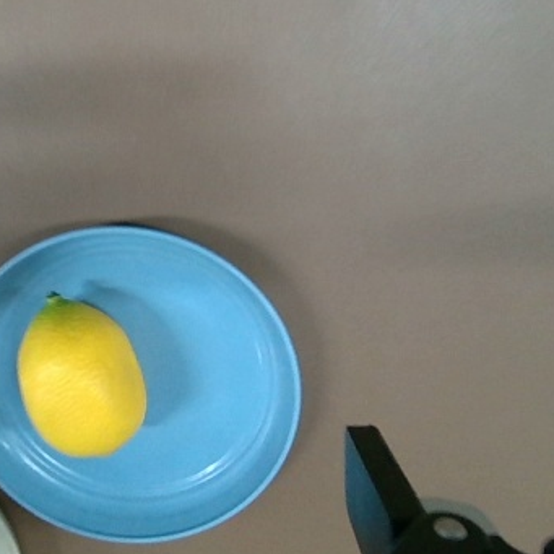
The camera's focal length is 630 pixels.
- If a camera held a short fixed distance away must tile images to capture a whole object, which of the blue plate at (212,343) or the lemon would need more tiles?
= the blue plate
- If the robot turns its camera a little to the right, does the lemon move toward the middle of the view?
= no
- When adding a border on one side to centre the lemon, which side is left without a border, left or right?
= right
- Would the gripper need to open wider for the lemon than for the blue plate at (212,343)?
= no
